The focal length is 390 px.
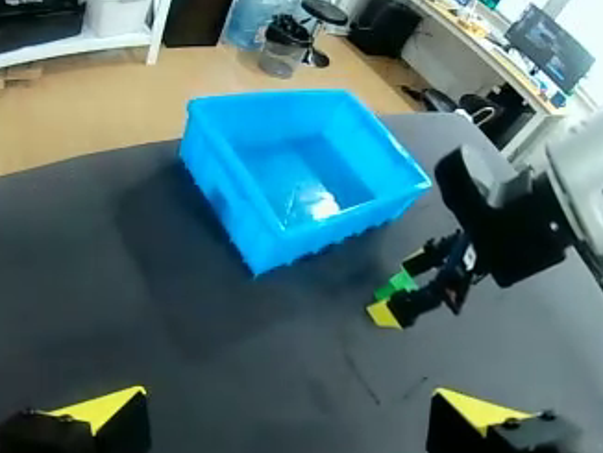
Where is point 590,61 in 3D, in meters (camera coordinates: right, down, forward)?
(1.999, -1.174, 1.963)

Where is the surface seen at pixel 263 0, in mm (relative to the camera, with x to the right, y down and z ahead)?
(-197, -1256, 1897)

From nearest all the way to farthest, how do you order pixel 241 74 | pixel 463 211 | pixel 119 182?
1. pixel 463 211
2. pixel 119 182
3. pixel 241 74

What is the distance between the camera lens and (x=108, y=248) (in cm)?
29.5

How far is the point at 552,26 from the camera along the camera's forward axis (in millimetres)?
2077

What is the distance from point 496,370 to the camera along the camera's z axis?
1.284ft

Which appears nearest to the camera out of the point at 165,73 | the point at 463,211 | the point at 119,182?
the point at 463,211

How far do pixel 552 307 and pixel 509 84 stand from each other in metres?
2.171

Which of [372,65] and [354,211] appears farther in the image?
[372,65]

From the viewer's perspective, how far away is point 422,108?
2.606 metres

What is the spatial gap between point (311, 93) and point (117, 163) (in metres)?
0.227

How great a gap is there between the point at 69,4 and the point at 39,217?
1.570 meters

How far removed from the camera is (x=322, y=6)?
2112 millimetres

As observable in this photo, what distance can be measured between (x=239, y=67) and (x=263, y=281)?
73.71 inches

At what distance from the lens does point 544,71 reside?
222.4 centimetres

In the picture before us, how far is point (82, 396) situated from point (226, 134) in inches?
11.26

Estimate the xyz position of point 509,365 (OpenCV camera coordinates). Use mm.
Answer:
(257, 165, 406)

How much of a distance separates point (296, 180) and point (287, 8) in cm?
205.6

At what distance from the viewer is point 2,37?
107.2cm

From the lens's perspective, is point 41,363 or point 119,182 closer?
point 41,363

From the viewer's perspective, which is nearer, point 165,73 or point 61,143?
point 61,143

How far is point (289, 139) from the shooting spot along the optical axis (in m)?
0.472

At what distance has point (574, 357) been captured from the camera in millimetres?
483
